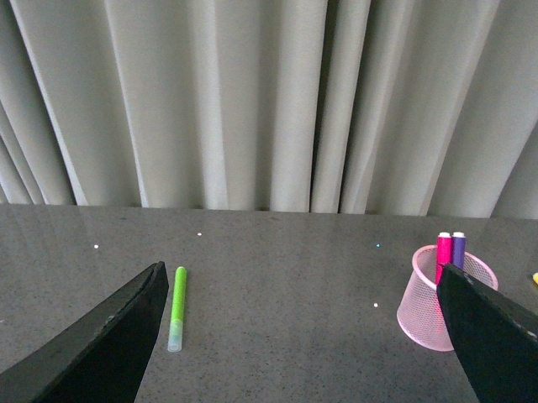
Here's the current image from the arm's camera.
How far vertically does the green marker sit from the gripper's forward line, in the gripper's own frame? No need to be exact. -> Looking through the wrist camera, the vertical separation between the gripper's forward line and the green marker is 26 cm down.
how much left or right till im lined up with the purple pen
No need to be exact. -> For the fingers to line up with the purple pen, the hand should shift 21 cm to the right.
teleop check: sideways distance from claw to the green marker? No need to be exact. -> The left/right gap between the gripper fingers and the green marker measures 13 cm to the left.
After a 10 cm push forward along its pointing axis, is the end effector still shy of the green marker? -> Yes.
